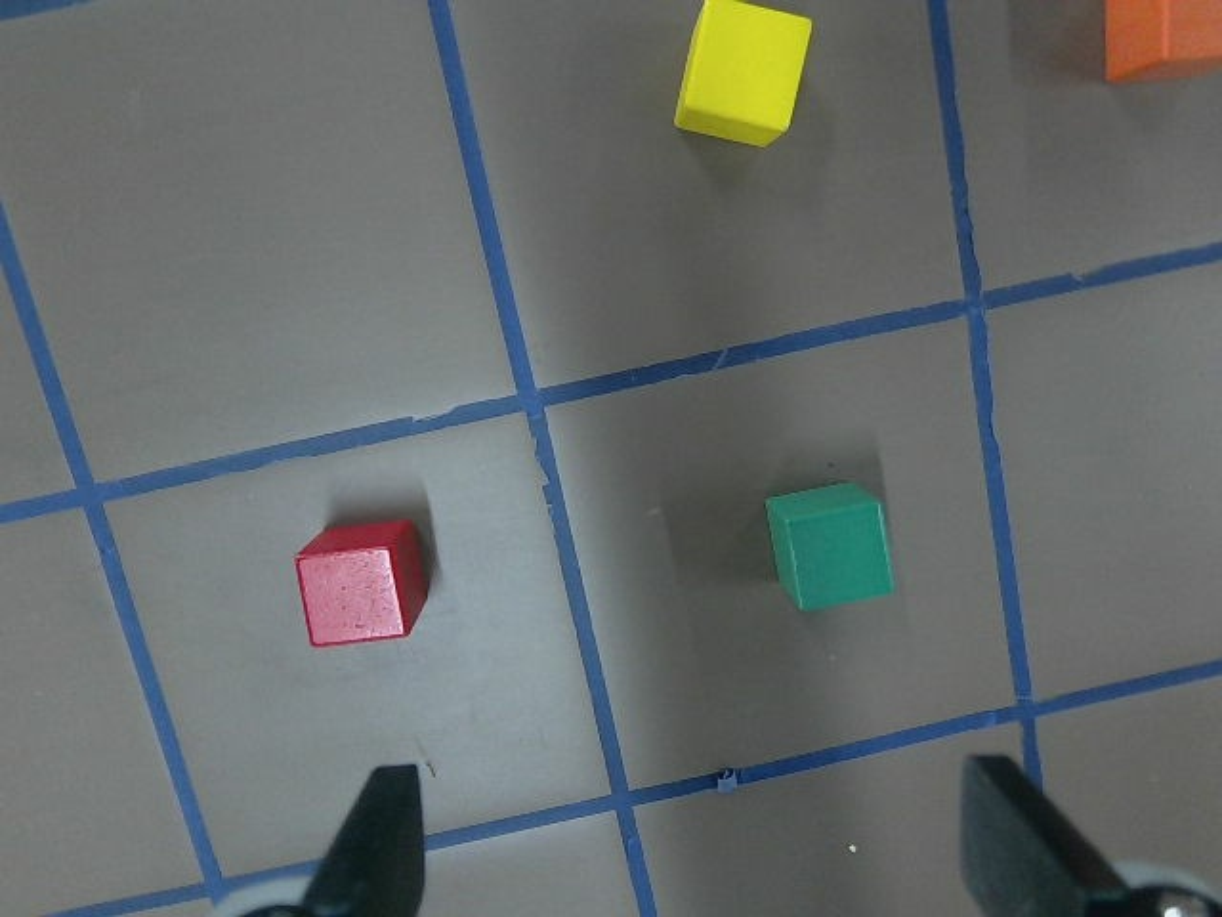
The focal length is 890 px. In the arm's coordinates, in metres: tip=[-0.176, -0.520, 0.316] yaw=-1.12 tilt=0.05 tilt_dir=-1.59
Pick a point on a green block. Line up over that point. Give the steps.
Green block: pixel (829, 535)
Spot straight below the gripper: (614, 484)
Gap right in the image: about 0.105 m
Gap up in the image: about -0.021 m
Image right, in the arm's axes = (cos(yaw), sin(yaw)) = (cos(-1.12), sin(-1.12)) = (0.436, -0.900)
Image up, in the arm's axes = (-sin(yaw), cos(yaw)) = (0.900, 0.436)
Move = gap right * image right + gap up * image up = 0.105 * (0.436, -0.900) + (-0.021) * (0.900, 0.436) = (0.027, -0.104) m
Goal = tip + move = (-0.176, -0.520) + (0.027, -0.104) = (-0.149, -0.624) m
Distance to move = sqrt(0.027^2 + (-0.104)^2) = 0.107 m
Lined up before moving (within 0.02 m)? 0.107 >= 0.02, so no
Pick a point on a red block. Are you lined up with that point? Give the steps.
Red block: pixel (363, 577)
Spot straight below the gripper: (614, 484)
Gap right in the image: about -0.126 m
Gap up in the image: about -0.036 m
Image right, in the arm's axes = (cos(yaw), sin(yaw)) = (cos(-1.12), sin(-1.12)) = (0.436, -0.900)
Image up, in the arm's axes = (-sin(yaw), cos(yaw)) = (0.900, 0.436)
Move = gap right * image right + gap up * image up = -0.126 * (0.436, -0.900) + (-0.036) * (0.900, 0.436) = (-0.087, 0.098) m
Goal = tip + move = (-0.176, -0.520) + (-0.087, 0.098) = (-0.263, -0.422) m
Distance to move = sqrt((-0.087)^2 + 0.098^2) = 0.131 m
Lined up (within 0.02 m)? 0.131 >= 0.02, so no
